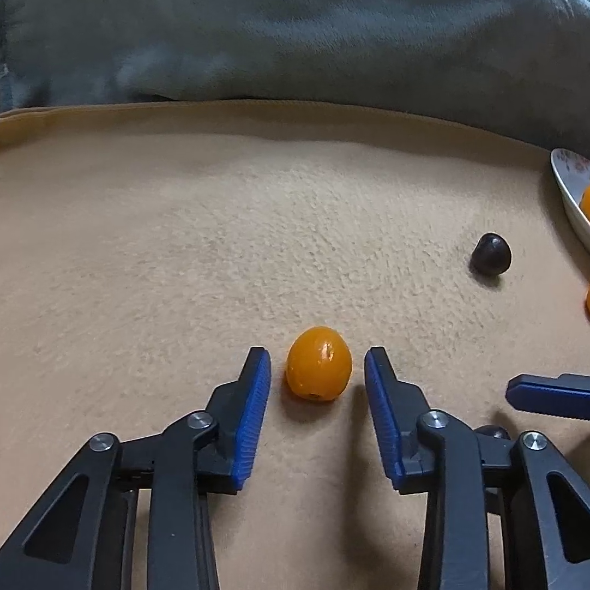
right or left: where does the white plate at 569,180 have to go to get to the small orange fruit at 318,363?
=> left
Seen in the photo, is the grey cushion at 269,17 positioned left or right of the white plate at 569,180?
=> left
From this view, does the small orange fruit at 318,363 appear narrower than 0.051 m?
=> yes
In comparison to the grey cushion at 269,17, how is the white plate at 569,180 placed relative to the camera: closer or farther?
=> farther
